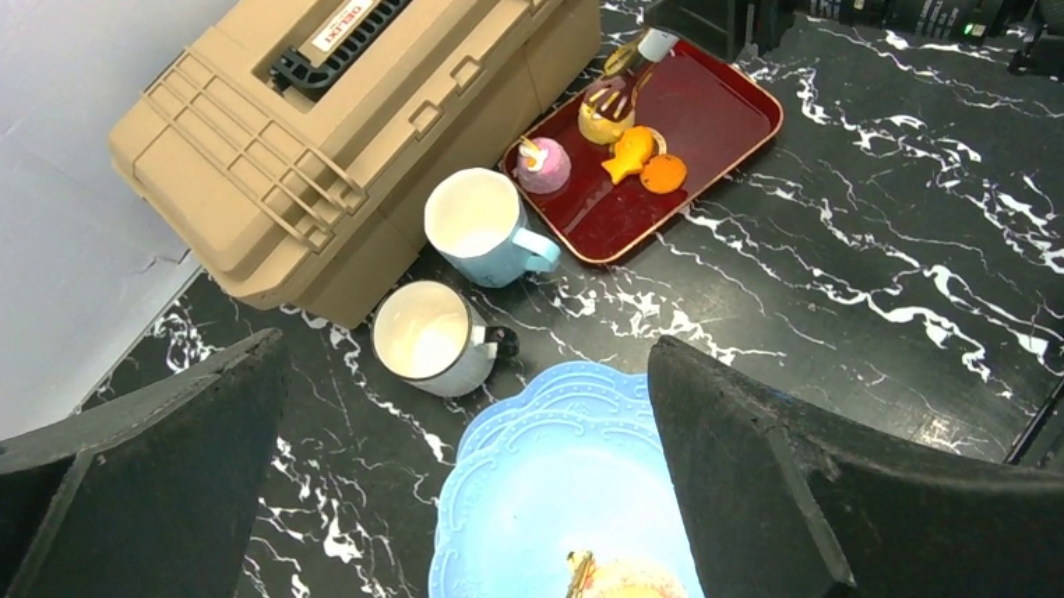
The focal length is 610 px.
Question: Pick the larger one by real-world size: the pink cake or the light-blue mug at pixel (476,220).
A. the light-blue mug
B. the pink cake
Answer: A.

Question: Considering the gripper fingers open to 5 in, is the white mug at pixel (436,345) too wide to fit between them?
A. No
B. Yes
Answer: A.

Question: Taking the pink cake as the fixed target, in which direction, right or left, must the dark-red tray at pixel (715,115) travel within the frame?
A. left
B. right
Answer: A.

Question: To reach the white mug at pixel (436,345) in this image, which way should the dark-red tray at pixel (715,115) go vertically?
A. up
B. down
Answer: B.

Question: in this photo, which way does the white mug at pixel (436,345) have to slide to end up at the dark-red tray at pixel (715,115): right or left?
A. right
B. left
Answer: A.

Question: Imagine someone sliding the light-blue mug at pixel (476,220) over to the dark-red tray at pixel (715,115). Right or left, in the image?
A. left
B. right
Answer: B.

